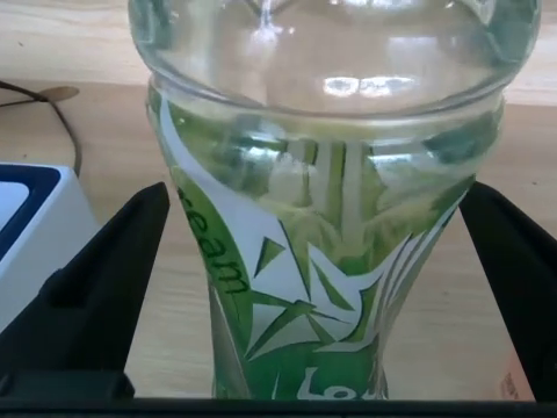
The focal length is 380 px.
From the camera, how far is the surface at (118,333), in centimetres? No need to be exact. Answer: approximately 9 cm
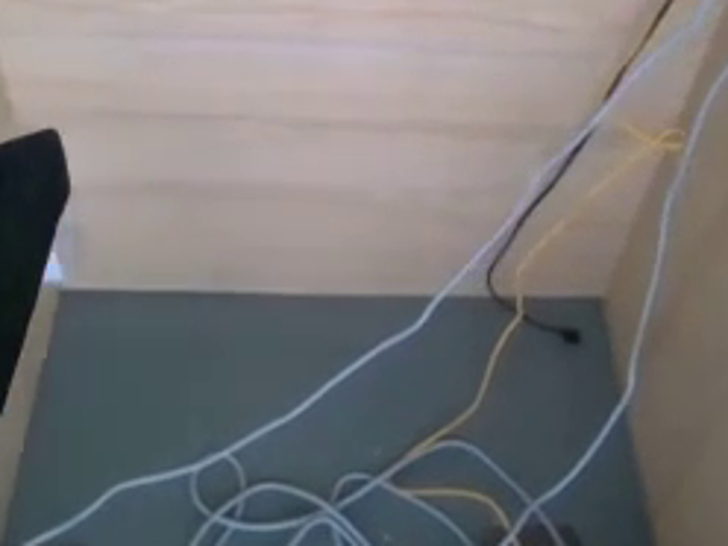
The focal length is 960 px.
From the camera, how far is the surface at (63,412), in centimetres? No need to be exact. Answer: approximately 123 cm
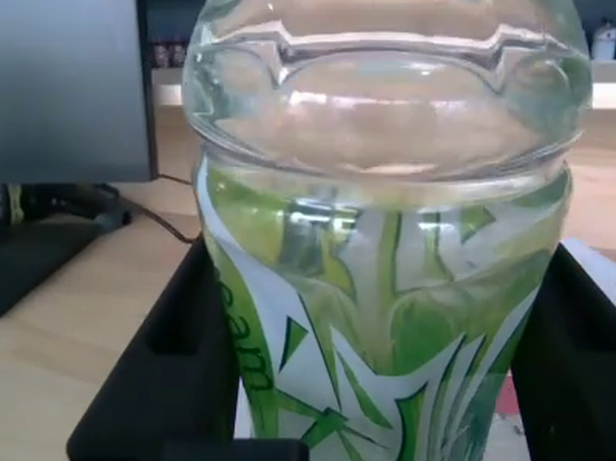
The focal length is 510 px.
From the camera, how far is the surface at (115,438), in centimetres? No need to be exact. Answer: approximately 7 cm
